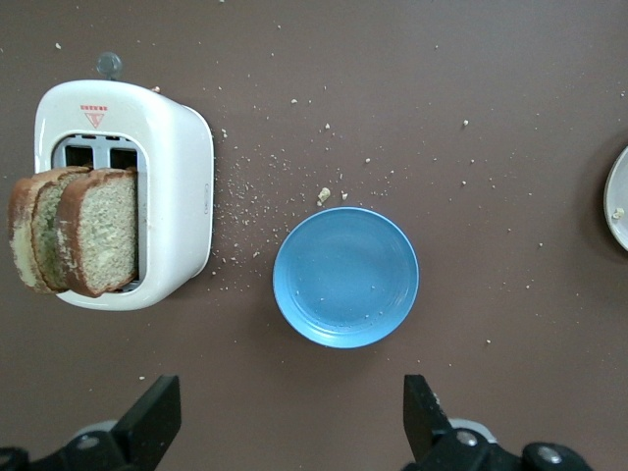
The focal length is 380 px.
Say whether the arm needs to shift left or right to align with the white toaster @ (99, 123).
left
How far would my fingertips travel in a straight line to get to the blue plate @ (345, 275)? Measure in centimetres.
roughly 37 centimetres
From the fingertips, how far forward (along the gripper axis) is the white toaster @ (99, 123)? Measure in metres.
roughly 0.19 metres
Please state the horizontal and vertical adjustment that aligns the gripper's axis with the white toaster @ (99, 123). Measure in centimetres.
left: 19 centimetres / up: 15 centimetres
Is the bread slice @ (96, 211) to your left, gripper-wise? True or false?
true
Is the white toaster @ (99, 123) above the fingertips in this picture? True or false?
true
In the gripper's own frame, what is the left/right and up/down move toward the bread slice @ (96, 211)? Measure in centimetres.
left: 17 centimetres / up: 7 centimetres
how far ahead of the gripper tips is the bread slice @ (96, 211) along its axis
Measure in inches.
roughly 6 inches
